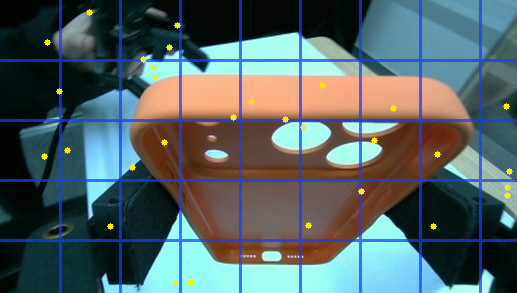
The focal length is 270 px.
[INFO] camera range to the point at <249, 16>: 127cm
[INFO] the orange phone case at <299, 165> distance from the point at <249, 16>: 135cm
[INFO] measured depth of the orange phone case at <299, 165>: 8cm
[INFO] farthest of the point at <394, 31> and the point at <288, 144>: the point at <394, 31>
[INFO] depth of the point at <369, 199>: 9cm
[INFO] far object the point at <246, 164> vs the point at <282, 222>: the point at <282, 222>
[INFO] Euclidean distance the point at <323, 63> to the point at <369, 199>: 54cm
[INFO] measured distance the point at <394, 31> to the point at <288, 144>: 145cm
